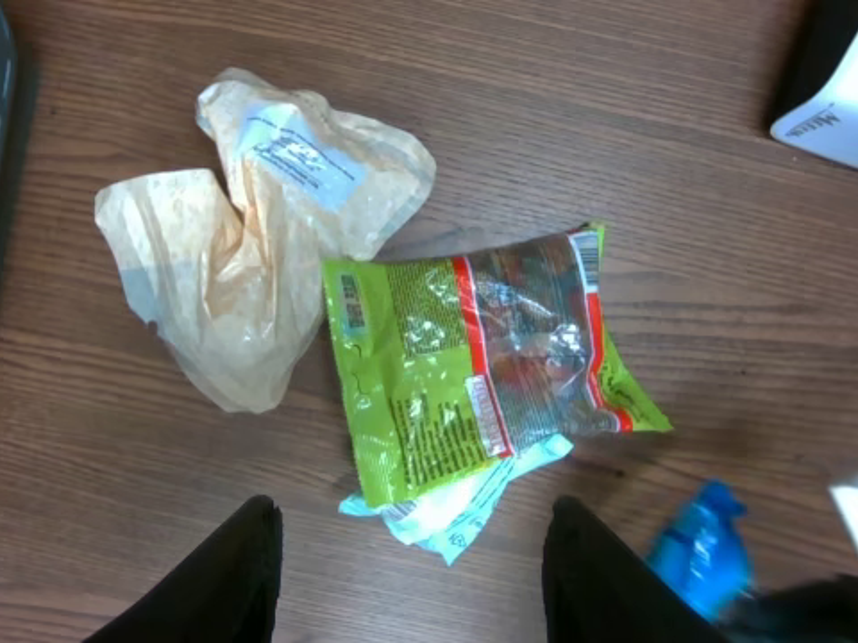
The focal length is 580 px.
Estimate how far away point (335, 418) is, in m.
0.375
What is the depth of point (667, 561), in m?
0.286
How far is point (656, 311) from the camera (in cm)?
37.6
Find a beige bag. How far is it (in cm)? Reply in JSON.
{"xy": [329, 175], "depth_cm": 31.4}
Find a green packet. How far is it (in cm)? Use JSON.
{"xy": [481, 367], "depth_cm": 33.8}
